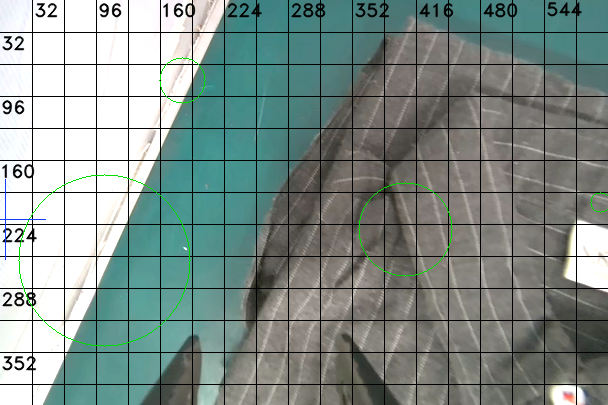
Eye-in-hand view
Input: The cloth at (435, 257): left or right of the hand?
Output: right
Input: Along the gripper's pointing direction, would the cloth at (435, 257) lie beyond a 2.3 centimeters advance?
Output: yep
